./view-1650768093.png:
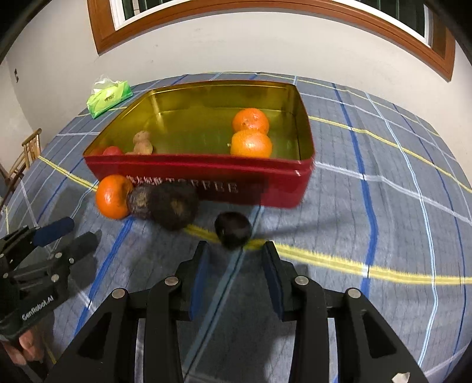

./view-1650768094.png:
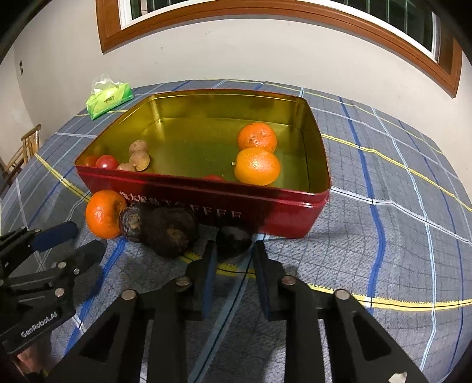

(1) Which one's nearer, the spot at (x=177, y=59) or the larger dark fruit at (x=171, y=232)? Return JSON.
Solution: {"value": "larger dark fruit at (x=171, y=232)"}
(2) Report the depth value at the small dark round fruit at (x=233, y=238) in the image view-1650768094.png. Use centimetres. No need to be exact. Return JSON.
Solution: {"value_cm": 11}
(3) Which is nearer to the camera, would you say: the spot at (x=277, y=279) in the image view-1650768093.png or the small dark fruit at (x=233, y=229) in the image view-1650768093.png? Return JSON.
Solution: {"value": "spot at (x=277, y=279) in the image view-1650768093.png"}
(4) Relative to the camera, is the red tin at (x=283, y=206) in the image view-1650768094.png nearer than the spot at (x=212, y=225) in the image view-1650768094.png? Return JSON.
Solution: {"value": true}
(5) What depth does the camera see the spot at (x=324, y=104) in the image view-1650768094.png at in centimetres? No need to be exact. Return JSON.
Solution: {"value_cm": 32}
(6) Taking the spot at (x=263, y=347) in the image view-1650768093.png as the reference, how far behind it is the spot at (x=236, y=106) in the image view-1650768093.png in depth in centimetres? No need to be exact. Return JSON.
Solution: {"value_cm": 17}
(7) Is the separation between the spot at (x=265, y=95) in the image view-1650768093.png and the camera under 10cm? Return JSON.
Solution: {"value": false}
